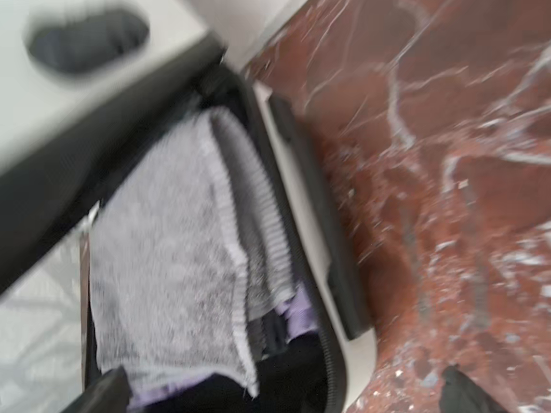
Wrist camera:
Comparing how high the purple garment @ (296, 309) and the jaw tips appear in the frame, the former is higher.
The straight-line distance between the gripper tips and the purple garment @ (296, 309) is 18.2cm.
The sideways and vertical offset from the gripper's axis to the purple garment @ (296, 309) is 1.7cm to the right and 11.2cm down.
